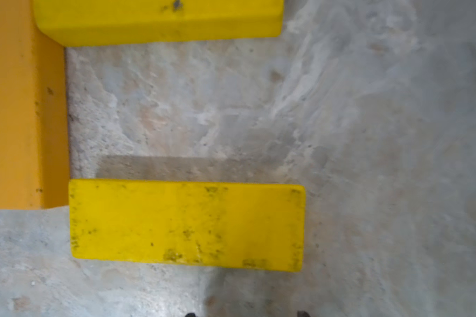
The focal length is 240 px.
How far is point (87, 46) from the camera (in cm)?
10.1
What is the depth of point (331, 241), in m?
0.101
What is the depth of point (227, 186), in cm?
8.7
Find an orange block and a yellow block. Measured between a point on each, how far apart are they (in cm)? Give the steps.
Orange block: at (14, 58), depth ≈ 8.9 cm
Yellow block: at (189, 223), depth ≈ 8.9 cm
Gap across the image ≈ 8.8 cm
Depth gap = 8.9 − 8.9 = 0.0 cm
Total distance = √(gap across the image² + depth gap²) = √(8.8² + 0.0²) = 8.8 cm
